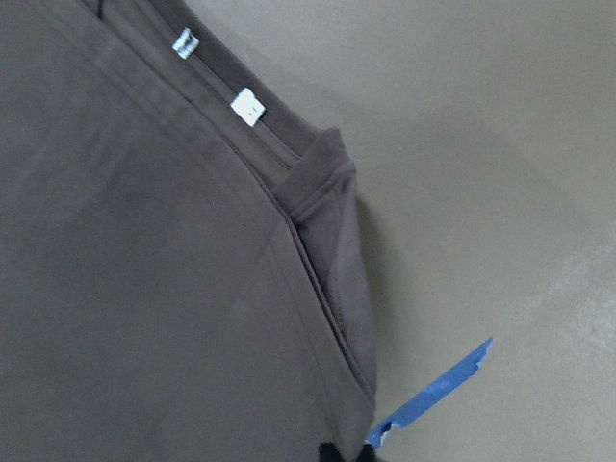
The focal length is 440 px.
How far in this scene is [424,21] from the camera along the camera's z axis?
0.245m

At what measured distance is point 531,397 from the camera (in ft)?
0.821

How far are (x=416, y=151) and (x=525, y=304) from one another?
0.342ft

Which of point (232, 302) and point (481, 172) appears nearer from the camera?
point (481, 172)

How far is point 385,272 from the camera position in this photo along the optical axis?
257 mm

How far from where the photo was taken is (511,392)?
25.2 centimetres

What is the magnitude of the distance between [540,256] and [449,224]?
5.2cm

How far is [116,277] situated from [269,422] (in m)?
0.134

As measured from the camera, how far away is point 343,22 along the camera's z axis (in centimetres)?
25.2

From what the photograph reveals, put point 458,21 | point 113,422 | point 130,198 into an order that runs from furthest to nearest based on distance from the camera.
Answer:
point 113,422 → point 130,198 → point 458,21

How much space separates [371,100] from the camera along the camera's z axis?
0.252m

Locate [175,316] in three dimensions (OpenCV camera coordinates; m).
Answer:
(-0.086, 0.055, 0.285)

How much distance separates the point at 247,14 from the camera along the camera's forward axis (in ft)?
0.852

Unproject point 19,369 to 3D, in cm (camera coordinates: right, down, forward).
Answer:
(-20.0, 9.7, 30.7)

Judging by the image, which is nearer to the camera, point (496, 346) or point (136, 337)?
point (496, 346)

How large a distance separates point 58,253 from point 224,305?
0.382ft

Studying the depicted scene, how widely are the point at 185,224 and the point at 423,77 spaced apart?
164 mm

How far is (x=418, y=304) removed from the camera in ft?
0.839

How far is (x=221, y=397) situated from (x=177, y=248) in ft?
0.320

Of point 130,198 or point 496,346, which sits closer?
point 496,346

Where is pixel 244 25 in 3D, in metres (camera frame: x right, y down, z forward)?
(-0.038, -0.119, 0.260)

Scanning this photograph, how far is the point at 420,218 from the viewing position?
0.828 ft

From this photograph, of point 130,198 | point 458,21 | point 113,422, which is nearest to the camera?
point 458,21
